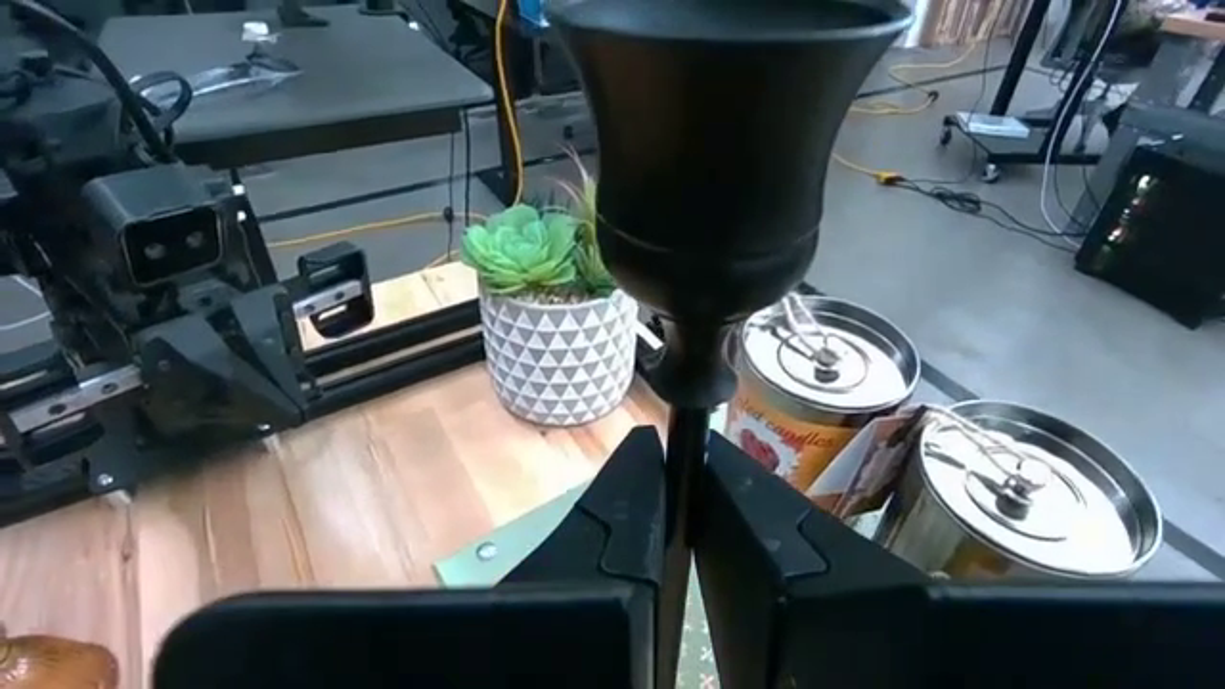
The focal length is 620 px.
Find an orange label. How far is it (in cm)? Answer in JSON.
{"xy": [789, 443], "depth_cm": 26.1}
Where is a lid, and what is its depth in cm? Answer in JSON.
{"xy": [1044, 494], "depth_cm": 21.6}
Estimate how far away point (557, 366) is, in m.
0.497
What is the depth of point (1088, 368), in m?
2.069
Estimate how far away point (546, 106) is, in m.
3.494
